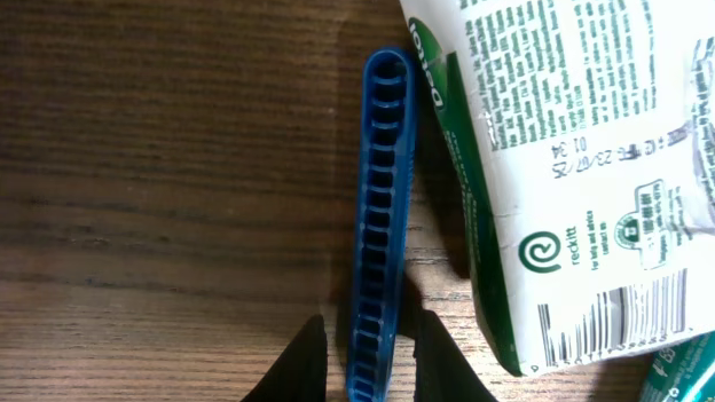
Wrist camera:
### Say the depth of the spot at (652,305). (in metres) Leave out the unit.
0.06

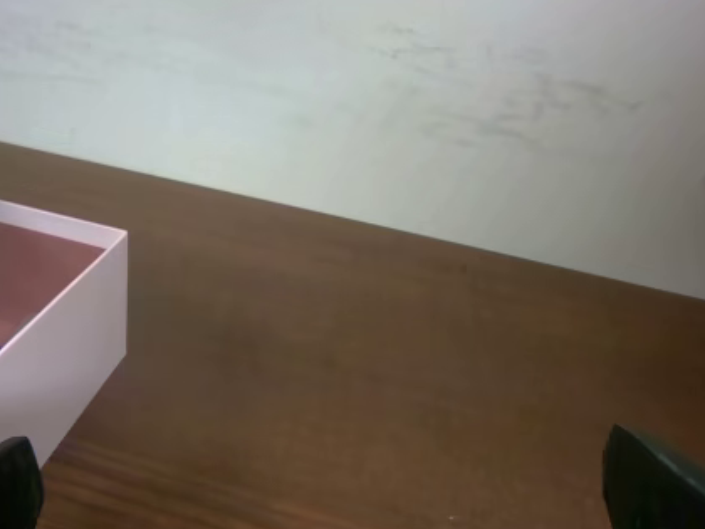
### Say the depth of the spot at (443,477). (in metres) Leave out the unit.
0.33

